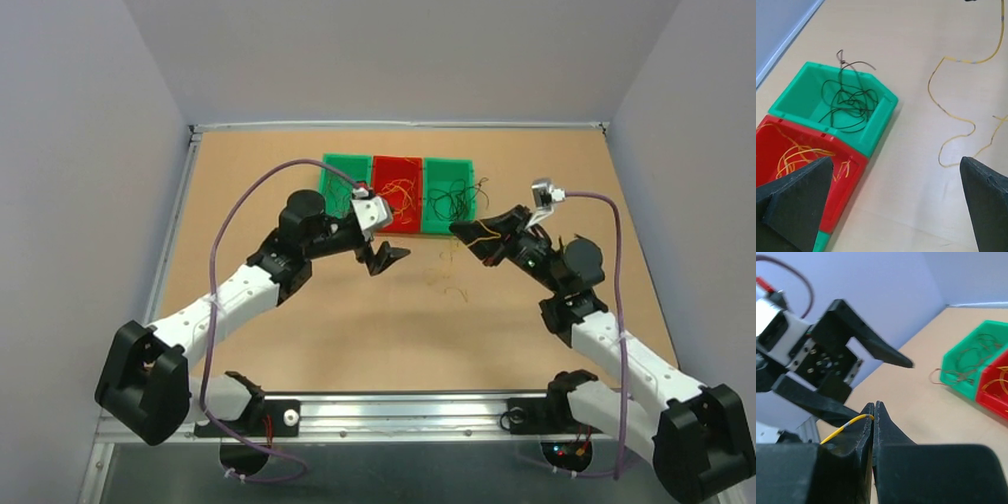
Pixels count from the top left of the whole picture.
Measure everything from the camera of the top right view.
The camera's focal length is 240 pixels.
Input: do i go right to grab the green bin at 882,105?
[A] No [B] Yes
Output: A
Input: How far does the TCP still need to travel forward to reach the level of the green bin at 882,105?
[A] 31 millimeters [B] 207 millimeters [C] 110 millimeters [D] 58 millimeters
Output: B
